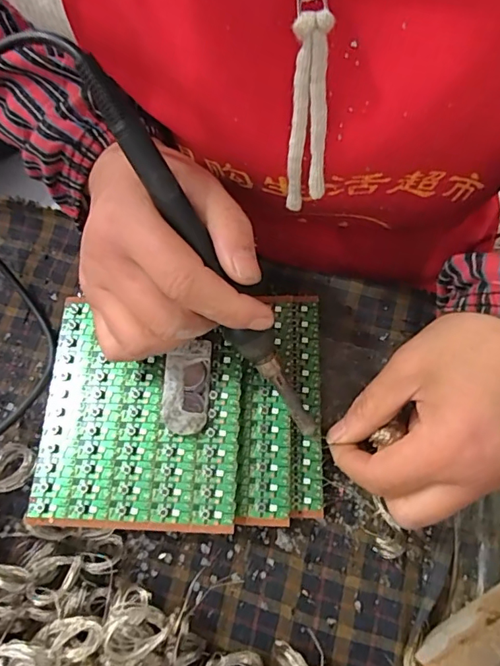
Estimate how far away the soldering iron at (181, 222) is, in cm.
22.5
